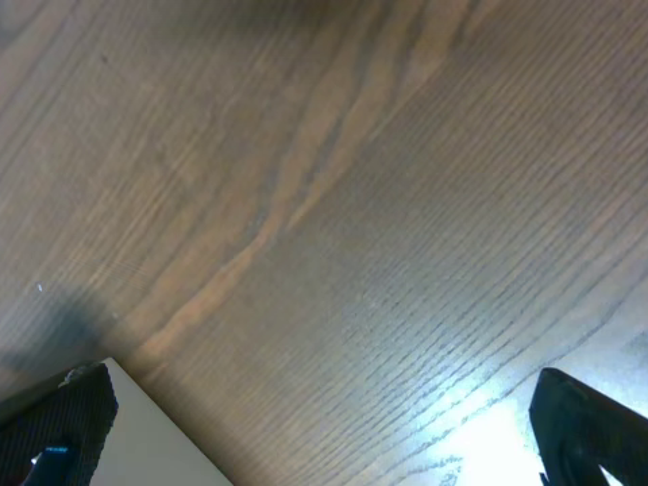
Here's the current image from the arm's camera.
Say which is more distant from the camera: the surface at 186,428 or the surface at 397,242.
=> surface at 186,428
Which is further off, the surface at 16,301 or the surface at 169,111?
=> surface at 16,301
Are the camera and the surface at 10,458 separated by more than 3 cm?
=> yes
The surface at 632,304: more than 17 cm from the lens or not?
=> yes
